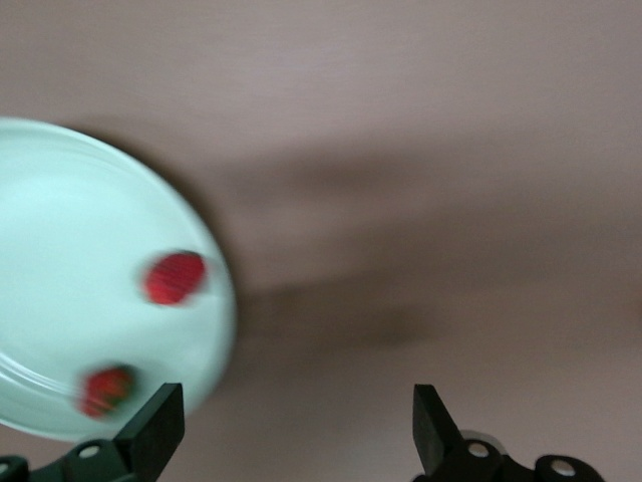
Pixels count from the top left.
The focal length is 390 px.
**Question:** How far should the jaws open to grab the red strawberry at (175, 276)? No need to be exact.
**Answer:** 35 mm.

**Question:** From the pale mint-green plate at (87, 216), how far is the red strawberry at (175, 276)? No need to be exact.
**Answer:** 66 mm.

